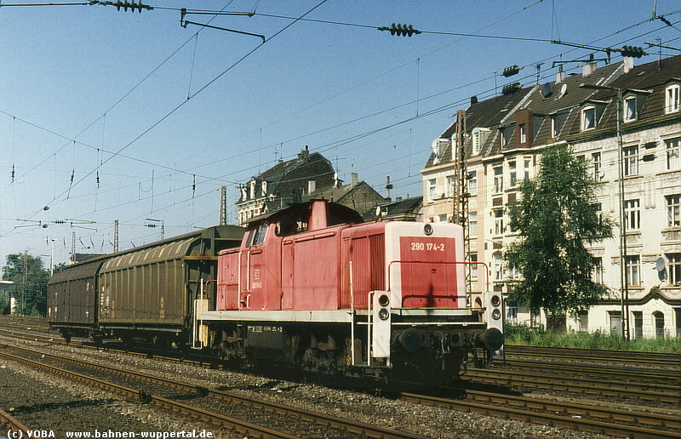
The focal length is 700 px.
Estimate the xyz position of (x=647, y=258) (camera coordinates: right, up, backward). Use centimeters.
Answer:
(1729, -218, -3919)

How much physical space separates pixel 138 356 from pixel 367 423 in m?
16.4

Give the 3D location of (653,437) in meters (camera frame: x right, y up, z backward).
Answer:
(4.13, -2.88, -9.19)

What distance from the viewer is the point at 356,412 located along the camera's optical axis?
11.7 m

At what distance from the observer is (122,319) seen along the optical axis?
1020 inches

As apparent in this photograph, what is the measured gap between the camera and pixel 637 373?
55.5 ft

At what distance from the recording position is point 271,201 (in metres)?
78.1

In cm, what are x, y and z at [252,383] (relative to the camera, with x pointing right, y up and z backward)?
(-199, -370, -1569)

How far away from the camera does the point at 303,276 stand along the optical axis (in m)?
15.2

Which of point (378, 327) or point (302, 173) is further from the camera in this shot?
point (302, 173)

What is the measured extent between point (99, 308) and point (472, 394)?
2021 centimetres

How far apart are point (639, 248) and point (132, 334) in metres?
28.5

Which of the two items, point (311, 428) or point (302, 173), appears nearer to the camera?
point (311, 428)

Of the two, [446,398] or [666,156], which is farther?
[666,156]

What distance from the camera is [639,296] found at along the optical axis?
3938cm

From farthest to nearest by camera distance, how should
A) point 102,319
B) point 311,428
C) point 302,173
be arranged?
1. point 302,173
2. point 102,319
3. point 311,428

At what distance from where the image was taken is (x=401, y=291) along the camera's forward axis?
1324 cm

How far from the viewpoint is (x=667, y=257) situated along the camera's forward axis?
125 feet

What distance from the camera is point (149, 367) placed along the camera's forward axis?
66.8 feet

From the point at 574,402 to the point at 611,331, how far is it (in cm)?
2158

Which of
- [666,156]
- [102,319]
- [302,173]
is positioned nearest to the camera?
[102,319]

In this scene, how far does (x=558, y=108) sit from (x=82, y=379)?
1517 inches

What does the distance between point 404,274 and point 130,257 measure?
15916 millimetres
